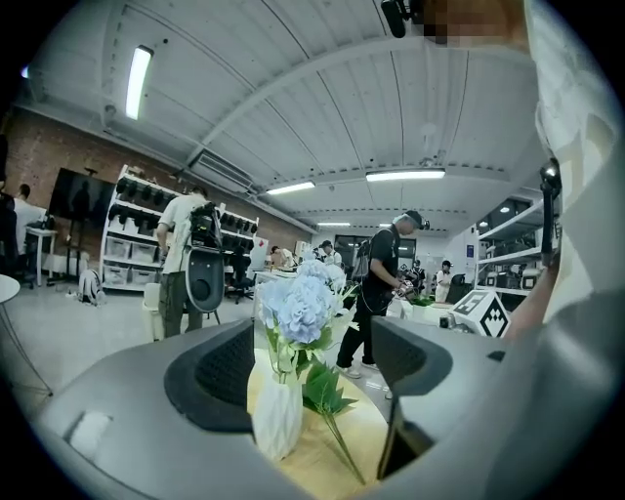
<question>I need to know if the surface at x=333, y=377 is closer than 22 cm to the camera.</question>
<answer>no</answer>
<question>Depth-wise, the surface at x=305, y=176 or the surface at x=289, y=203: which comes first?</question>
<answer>the surface at x=305, y=176</answer>
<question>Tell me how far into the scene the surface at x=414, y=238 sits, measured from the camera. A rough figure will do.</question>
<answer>~457 cm</answer>
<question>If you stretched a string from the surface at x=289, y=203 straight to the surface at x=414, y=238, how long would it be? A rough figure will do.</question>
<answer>~444 cm</answer>
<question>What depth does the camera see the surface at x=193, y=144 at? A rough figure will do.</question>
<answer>~198 cm</answer>
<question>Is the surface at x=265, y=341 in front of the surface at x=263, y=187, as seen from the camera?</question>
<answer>yes</answer>
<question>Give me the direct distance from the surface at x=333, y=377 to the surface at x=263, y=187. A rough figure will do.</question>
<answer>~406 cm</answer>
